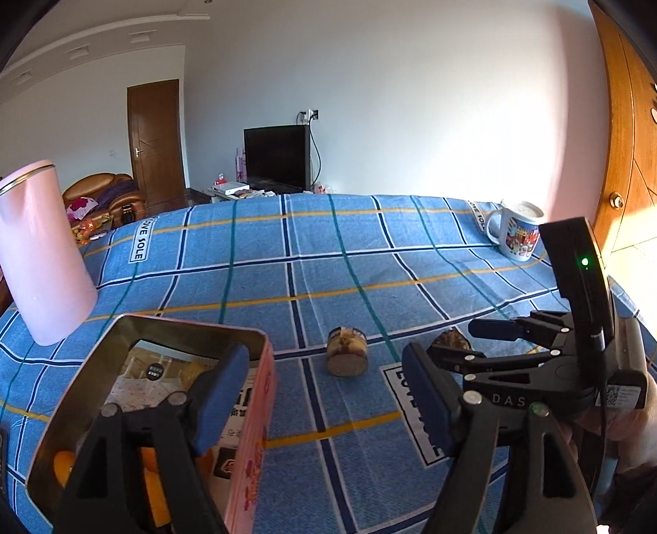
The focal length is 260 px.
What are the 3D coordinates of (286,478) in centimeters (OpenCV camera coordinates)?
(-2.6, 13.0, 11.8)

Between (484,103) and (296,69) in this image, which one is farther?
(296,69)

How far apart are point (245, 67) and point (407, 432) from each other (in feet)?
9.067

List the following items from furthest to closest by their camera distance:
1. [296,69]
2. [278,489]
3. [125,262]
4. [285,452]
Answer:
1. [296,69]
2. [125,262]
3. [285,452]
4. [278,489]

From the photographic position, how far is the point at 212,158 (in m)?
2.855

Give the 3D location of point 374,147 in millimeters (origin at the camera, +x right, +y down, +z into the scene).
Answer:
(265, -680, 1342)

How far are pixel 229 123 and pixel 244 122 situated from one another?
363mm

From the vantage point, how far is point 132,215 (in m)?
2.351

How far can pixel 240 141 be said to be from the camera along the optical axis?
7.428ft

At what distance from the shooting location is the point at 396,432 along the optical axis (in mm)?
148

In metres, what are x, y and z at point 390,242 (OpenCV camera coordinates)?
(0.097, -0.039, 0.390)

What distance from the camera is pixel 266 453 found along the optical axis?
13.3 cm

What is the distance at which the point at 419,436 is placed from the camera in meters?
0.144

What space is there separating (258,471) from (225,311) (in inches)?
6.78

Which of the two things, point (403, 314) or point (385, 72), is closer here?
point (403, 314)

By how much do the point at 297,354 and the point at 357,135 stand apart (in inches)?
57.70

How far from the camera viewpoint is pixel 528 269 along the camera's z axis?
1.186 feet

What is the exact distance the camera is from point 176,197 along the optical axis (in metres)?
3.724

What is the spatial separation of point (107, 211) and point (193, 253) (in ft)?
9.931

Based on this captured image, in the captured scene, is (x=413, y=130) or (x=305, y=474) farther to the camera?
(x=413, y=130)

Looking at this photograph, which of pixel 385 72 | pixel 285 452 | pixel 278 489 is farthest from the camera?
pixel 385 72

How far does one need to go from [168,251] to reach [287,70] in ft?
6.253

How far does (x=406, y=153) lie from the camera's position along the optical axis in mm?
1225
